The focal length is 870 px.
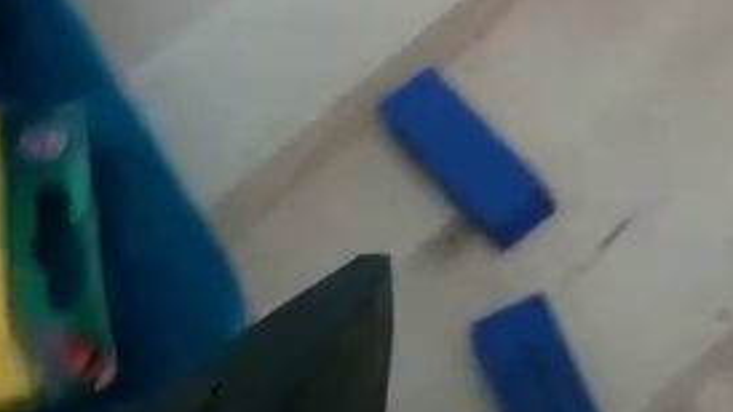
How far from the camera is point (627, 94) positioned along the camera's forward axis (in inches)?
8.92

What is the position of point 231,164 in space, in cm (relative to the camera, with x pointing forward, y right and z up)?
(22.6, -3.3, 1.1)

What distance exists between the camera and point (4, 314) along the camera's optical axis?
19.3 cm

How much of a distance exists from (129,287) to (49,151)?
0.038 metres

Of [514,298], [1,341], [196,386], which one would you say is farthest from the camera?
[514,298]

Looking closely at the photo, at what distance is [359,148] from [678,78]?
0.089 metres

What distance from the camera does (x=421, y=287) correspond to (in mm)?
213

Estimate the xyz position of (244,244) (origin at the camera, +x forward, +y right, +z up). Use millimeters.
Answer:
(219, -29, -9)

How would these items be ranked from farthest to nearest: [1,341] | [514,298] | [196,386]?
1. [514,298]
2. [1,341]
3. [196,386]

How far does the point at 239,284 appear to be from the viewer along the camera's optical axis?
21.2cm

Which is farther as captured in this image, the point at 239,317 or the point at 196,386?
the point at 239,317

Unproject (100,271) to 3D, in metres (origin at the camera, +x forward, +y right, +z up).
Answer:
(0.208, -0.059, -0.014)

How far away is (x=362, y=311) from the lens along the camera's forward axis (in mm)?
91

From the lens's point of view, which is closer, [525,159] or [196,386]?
[196,386]

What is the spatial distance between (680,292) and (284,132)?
0.108 m

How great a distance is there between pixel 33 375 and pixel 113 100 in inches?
2.70

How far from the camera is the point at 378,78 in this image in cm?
23.2

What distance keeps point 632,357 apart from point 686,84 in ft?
0.252

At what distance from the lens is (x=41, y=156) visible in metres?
0.217

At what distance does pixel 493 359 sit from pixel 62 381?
0.092m

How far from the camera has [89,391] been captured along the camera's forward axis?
20.0 centimetres

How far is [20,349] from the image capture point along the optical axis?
19.3 cm
